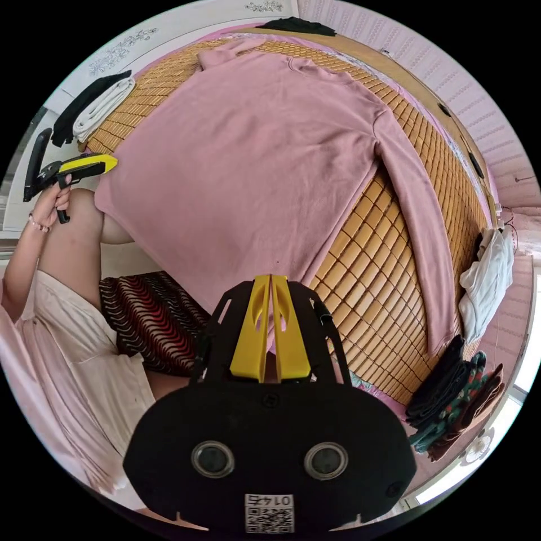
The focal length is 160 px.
<question>How far is the spot at x=371, y=290 from where the picture was taken in inches?</question>
<answer>About 7.9 inches.</answer>
<question>Is the spot at x=171, y=285 in front of the spot at x=303, y=310, as seen from the camera?</question>
<answer>Nope.</answer>
<question>how far is the spot at x=371, y=290 from the spot at x=303, y=310 in real life
Use inches.</question>
<answer>About 6.7 inches.</answer>
<question>Can you tell how far the spot at x=259, y=216 is from the camera in inches?</question>
<answer>About 7.4 inches.</answer>
<question>How far back from the lens is the spot at x=402, y=202 in inches?</question>
<answer>About 7.3 inches.</answer>
